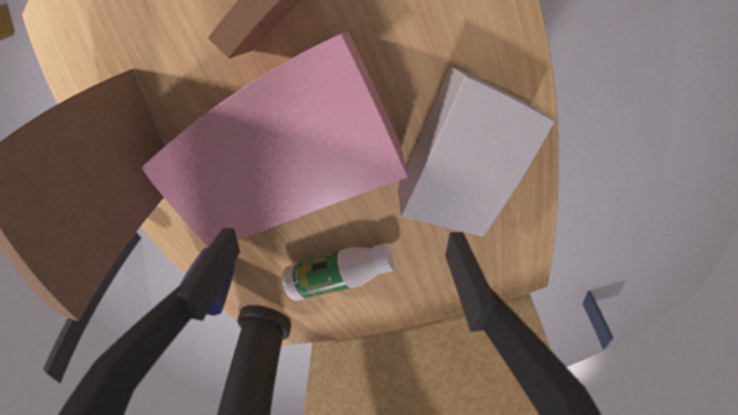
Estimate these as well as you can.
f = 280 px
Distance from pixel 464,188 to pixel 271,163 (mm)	148
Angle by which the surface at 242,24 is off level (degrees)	0
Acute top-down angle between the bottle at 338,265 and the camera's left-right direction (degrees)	24
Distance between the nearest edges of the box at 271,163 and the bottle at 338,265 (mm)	79
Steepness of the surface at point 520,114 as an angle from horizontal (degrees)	0
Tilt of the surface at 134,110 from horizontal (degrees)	90
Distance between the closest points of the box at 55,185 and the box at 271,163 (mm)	9
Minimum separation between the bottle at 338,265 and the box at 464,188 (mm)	56
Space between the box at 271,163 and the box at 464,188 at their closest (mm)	12
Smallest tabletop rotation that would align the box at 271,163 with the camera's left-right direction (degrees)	24
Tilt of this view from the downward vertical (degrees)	37
